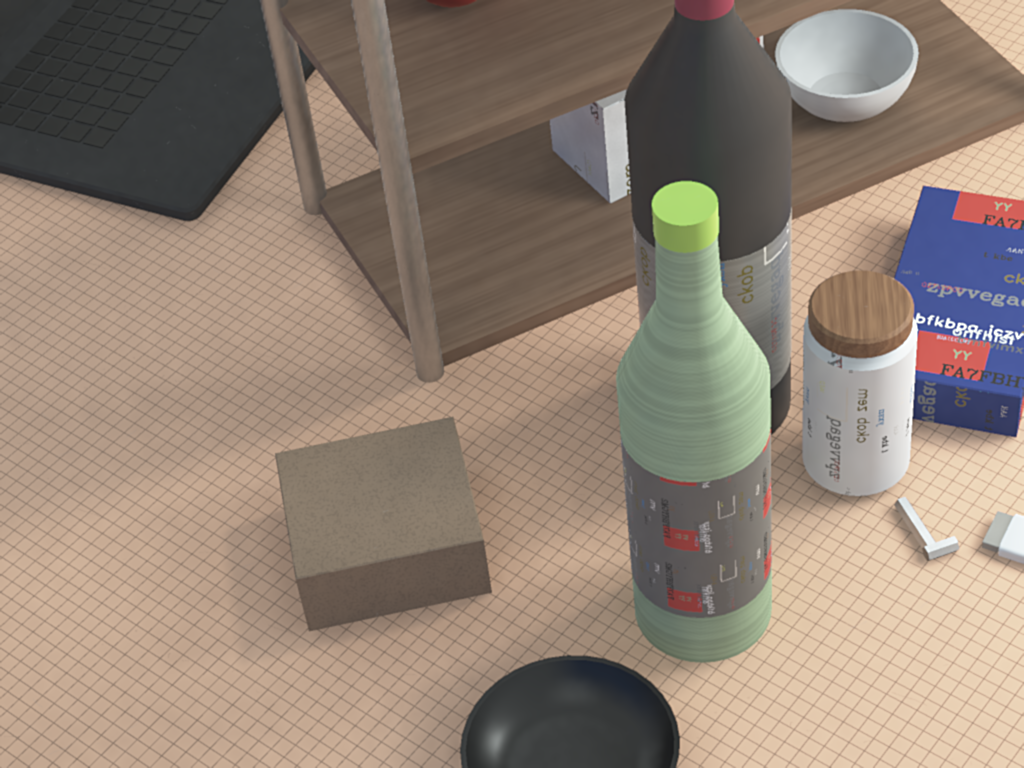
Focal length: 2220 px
Say the depth of the box located at (382,524).
Options: 0.3 m | 0.6 m | 1.2 m | 0.1 m
Answer:
1.2 m
Say the depth of the plug located at (1006,536).
Options: 1.2 m | 2.4 m
Answer:
1.2 m
Say the depth of the bowl located at (847,63).
Options: 0.8 m | 1.5 m | 2.7 m
Answer:
1.5 m
Say the depth of the spot at (640,723).
Options: 0.4 m | 1.2 m | 0.2 m | 0.7 m
Answer:
1.2 m
Say the depth of the spot at (581,265).
Options: 1.4 m | 0.4 m | 0.7 m
Answer:
1.4 m
Say the depth of the bottle located at (696,448).
Options: 3.5 m | 1.1 m | 2.0 m | 0.6 m
Answer:
1.1 m
